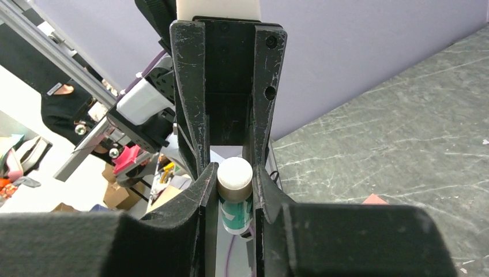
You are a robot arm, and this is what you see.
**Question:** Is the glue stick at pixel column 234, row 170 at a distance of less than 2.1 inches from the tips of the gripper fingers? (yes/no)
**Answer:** Yes.

